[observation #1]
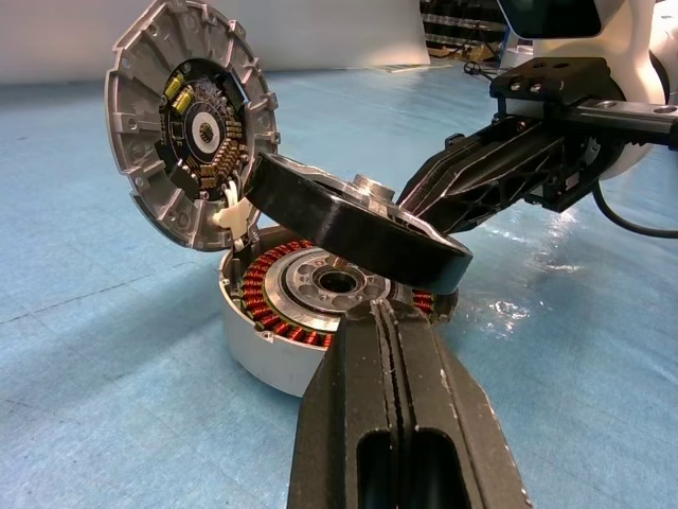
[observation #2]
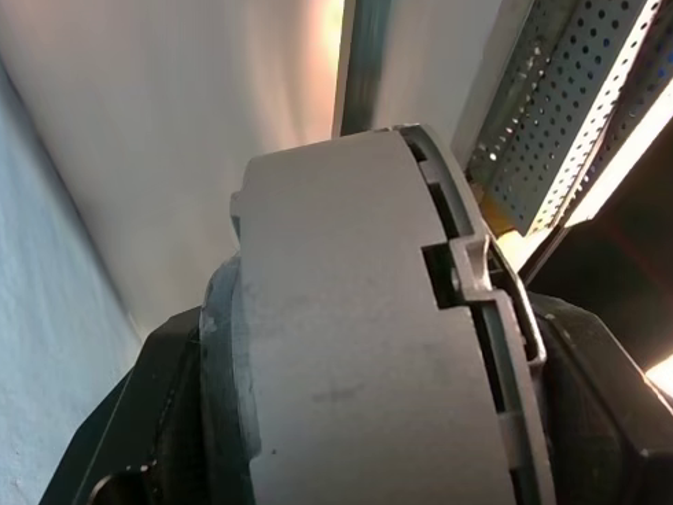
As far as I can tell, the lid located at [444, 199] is 3.1 in from the camera.
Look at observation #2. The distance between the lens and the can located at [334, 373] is 2.7 in.
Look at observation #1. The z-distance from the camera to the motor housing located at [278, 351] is 5.2 in.
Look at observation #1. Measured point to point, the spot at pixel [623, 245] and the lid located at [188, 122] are 11.5 in apart.
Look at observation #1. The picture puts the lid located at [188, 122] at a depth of 5.8 in.
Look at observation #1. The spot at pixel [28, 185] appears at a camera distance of 10.8 in.
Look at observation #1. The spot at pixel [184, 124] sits 5.8 in from the camera.
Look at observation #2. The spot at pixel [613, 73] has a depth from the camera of 28.3 in.
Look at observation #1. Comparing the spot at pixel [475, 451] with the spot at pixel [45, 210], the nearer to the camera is the spot at pixel [475, 451].
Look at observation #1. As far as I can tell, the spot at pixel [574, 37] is 6.7 in from the camera.
